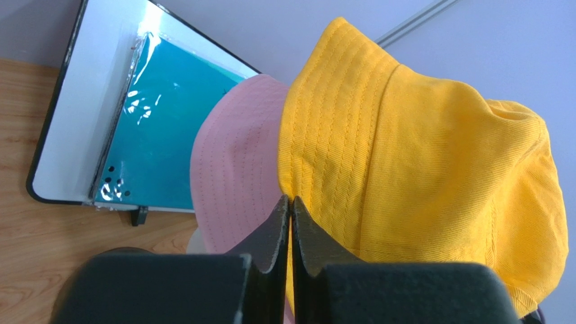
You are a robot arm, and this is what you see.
Prompt: Reading the scene right to left like a line of text, which comes first, the pink hat at (x=236, y=192) or the yellow hat at (x=416, y=167)?
A) the pink hat
B) the yellow hat
Response: B) the yellow hat

Prompt: After a horizontal flip of the picture, would the pink hat at (x=236, y=192) sit further to the right or left than the yellow hat at (x=416, y=167)?
A) left
B) right
Response: B) right

